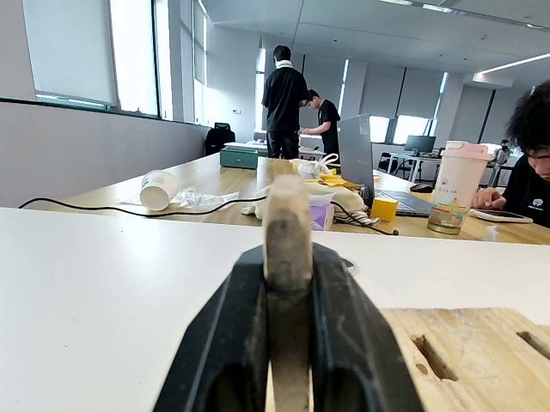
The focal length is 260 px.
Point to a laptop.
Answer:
[361,158]

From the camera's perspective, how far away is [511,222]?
634 mm

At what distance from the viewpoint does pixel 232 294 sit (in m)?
0.063

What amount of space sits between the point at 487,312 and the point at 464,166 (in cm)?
42.2

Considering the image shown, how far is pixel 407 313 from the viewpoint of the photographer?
0.545ft

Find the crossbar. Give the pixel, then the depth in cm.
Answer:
(285, 225), 6.3 cm

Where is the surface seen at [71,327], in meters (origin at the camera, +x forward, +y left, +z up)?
(0.172, 0.140, -0.068)

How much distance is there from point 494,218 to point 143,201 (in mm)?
772

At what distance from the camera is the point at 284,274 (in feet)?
0.217

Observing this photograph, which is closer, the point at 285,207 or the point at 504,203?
the point at 285,207

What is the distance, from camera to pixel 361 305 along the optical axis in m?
0.061

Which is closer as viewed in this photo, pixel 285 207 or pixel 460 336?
pixel 285 207

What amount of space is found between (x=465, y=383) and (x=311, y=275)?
119mm

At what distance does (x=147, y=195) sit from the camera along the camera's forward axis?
42.7 cm

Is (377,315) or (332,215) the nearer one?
(377,315)

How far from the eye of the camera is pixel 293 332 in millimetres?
72

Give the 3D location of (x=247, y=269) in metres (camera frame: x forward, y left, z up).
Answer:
(0.070, 0.009, -0.012)

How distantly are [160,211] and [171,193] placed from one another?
43 millimetres

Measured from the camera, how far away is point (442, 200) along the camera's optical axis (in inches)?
20.20
